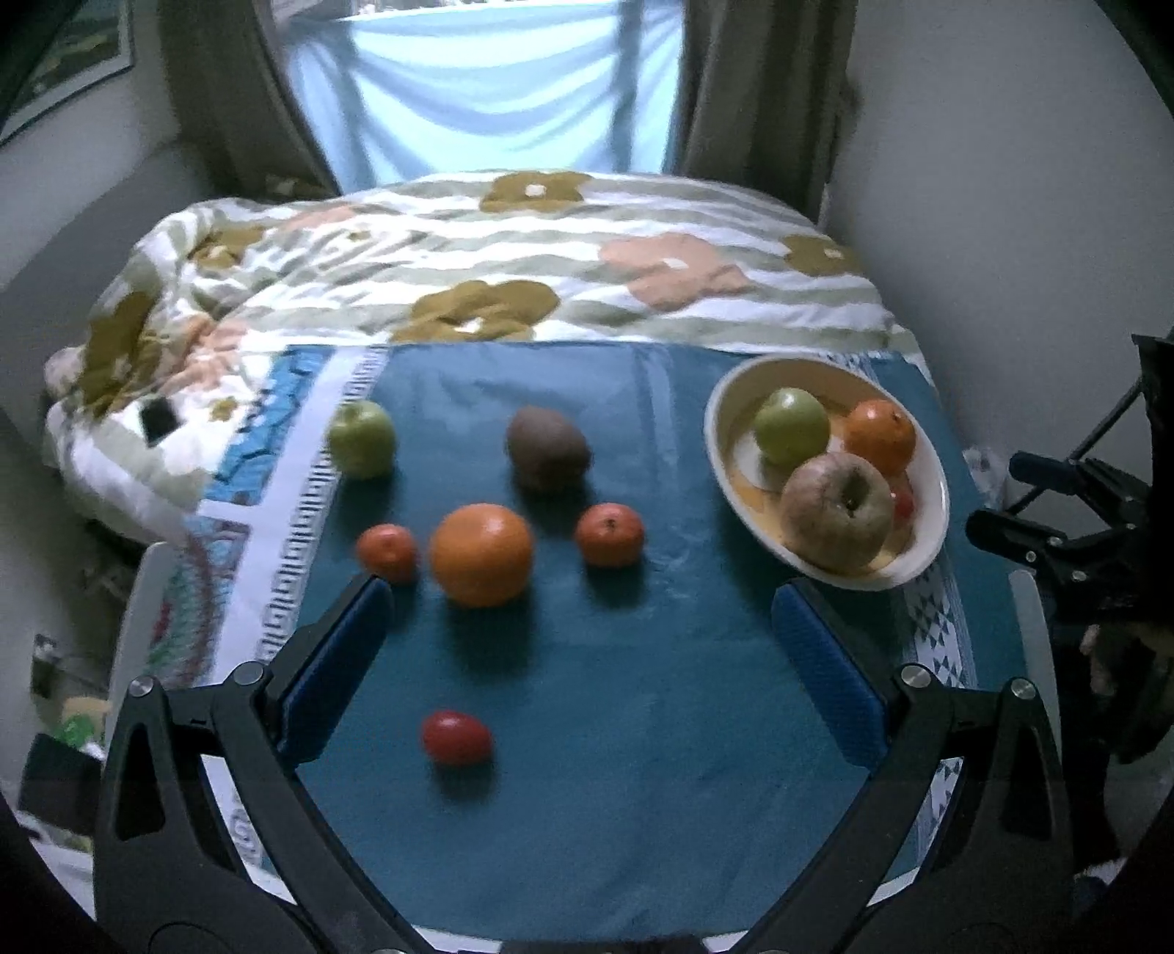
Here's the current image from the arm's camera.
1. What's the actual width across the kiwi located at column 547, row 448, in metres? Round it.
0.05 m
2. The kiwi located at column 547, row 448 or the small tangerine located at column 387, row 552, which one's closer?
the small tangerine
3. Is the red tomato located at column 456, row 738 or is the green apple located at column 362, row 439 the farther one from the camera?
the green apple
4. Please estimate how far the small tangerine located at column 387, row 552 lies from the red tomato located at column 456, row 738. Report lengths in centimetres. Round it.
11 cm
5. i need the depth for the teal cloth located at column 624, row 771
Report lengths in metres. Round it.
0.19 m
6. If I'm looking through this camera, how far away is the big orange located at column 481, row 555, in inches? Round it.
8 in
